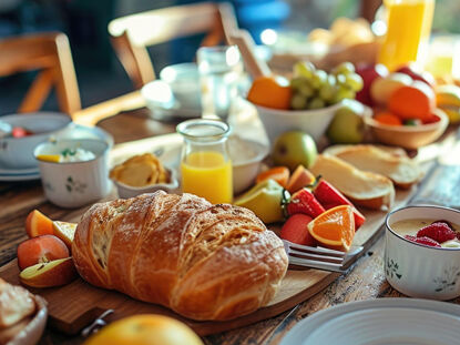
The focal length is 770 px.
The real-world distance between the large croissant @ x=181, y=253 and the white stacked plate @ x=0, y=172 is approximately 35 cm.
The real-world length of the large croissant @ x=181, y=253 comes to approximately 19 cm.
